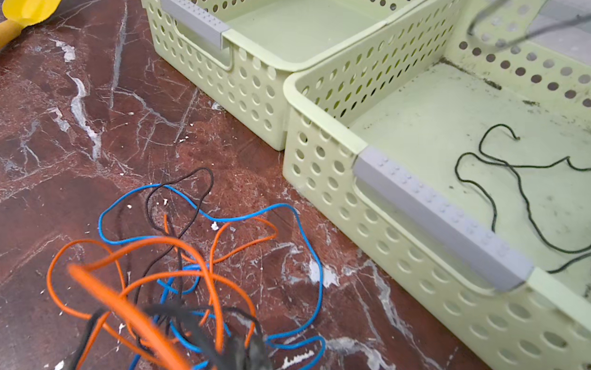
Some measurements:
In this image, the depth of the spot at (511, 82) is roughly 36.9 cm.
Out of the spot at (298, 125) and the spot at (500, 94), closest to the camera is the spot at (298, 125).
Relative to the camera, the spot at (4, 81) sits at a depth of 26.7 cm.
Between the spot at (77, 329) and the spot at (455, 91), the one closer to the camera is the spot at (77, 329).
In camera coordinates, the spot at (106, 328) has a depth of 17.0 cm.
Measured in 3D, the distance from the spot at (77, 329) to the spot at (511, 82) is 43.7 cm.
